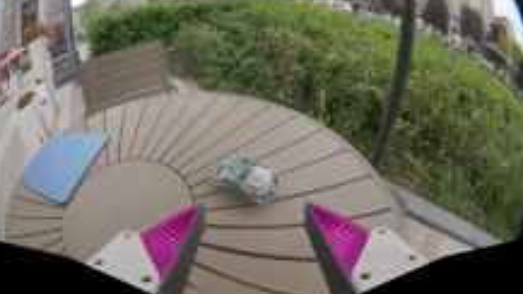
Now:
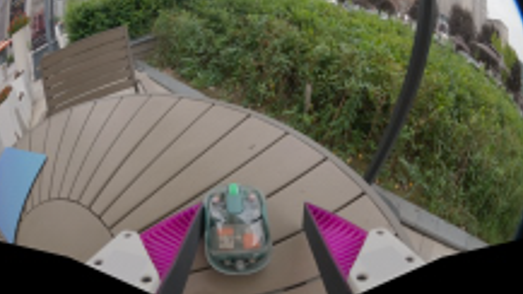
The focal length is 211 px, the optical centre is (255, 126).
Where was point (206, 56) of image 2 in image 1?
[227, 66]
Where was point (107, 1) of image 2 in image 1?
[128, 14]
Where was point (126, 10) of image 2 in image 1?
[148, 23]
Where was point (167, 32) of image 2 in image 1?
[189, 44]
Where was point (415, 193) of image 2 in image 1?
[423, 188]
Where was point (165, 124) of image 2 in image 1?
[209, 112]
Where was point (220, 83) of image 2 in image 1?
[242, 91]
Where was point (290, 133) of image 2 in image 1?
[299, 116]
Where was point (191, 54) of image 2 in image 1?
[213, 64]
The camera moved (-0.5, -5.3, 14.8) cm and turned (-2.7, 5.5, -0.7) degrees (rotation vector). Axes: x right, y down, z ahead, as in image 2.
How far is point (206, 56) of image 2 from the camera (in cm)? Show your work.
In image 1: (227, 66)
Lens distortion: small
Corrected for the turn = (227, 66) rotated by (2.7, -5.5, 0.7) degrees = (206, 53)
Shift in y = 53 - 56 = -3 px, too small to triangulate
Estimated depth ≈ 209.1 cm
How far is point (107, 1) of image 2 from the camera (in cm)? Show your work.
In image 1: (128, 14)
Lens distortion: too large to triangulate
Estimated depth ≈ 204.0 cm
